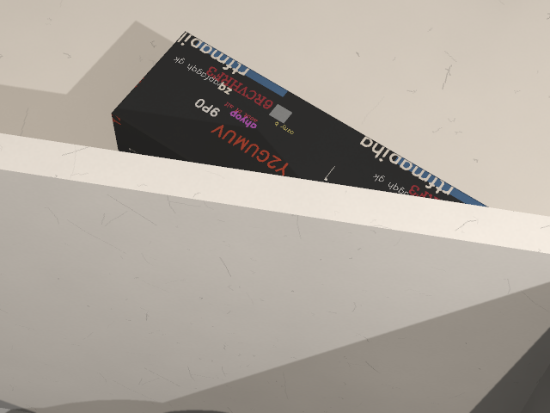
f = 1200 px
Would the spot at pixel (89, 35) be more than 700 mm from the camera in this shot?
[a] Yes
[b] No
[b] No
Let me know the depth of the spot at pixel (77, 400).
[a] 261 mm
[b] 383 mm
[b] 383 mm
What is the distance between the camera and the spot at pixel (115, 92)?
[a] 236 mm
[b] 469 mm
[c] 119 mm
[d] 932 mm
[b] 469 mm
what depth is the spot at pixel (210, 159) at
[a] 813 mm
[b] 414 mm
[b] 414 mm
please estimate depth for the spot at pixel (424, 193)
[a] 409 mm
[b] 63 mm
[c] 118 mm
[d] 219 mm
[a] 409 mm
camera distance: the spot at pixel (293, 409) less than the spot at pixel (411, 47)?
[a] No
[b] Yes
[b] Yes
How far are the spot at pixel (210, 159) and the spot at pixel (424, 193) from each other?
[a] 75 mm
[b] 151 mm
[a] 75 mm
